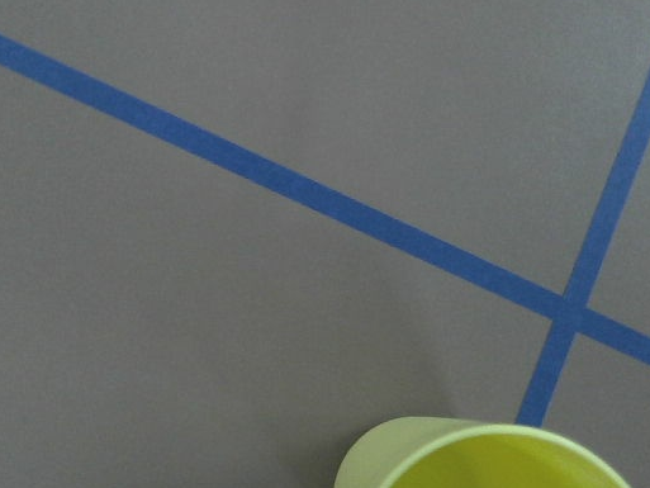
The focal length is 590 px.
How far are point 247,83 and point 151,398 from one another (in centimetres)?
11.7

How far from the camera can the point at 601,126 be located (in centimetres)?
23.3

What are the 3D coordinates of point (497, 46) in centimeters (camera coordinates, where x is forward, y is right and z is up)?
(22.9, 6.6, 7.6)

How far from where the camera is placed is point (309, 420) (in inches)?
8.15

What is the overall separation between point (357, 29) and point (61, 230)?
130 mm

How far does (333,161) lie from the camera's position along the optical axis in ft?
0.708

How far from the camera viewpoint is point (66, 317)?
7.76 inches

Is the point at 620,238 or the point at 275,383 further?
the point at 620,238

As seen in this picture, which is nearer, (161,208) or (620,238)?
(161,208)

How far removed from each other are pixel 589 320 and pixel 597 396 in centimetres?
2.8

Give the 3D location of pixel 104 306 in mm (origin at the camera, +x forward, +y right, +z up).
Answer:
(199, -76, -21)

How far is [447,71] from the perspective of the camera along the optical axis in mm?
225

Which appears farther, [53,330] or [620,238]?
[620,238]

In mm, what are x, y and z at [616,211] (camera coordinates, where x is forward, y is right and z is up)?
(231, 112, 13)

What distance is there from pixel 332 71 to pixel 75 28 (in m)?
0.093

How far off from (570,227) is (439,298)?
5.9 centimetres

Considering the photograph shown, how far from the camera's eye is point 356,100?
0.719 feet

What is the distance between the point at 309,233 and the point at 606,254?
114 mm

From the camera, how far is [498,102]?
0.746ft

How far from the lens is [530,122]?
0.751 ft

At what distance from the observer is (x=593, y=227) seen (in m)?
0.229
